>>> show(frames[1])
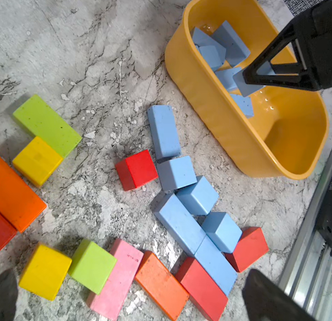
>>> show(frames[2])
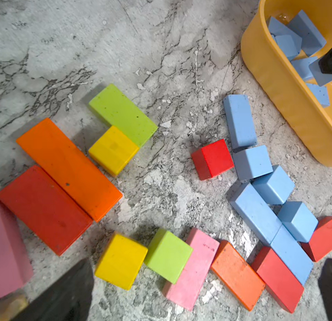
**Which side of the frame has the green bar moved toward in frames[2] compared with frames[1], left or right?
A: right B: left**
A: right

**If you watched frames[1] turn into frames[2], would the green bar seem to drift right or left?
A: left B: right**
B: right

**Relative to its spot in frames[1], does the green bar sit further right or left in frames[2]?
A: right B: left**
A: right

